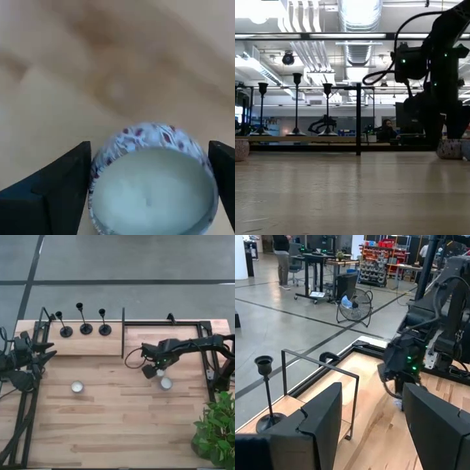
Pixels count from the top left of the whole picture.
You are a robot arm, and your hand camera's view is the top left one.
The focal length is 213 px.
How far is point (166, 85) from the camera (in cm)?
11.3
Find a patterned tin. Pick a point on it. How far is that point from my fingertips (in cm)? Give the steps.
Where the fingertips would meet: at (154, 154), depth ~ 10.9 cm
Patterned tin: at (151, 179), depth ~ 9.8 cm
Ahead = object depth - fingertip depth = 9.8 - 10.9 = -1.1 cm
Right of the fingertips ~ -0.3 cm
Down from the fingertips ~ 1.0 cm
Total distance = sqrt(ahead**2 + right**2 + down**2) = sqrt((-1.1)**2 + (-0.3)**2 + 1.0**2) = 1.5 cm
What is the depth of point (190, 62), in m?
0.110
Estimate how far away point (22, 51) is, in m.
0.111
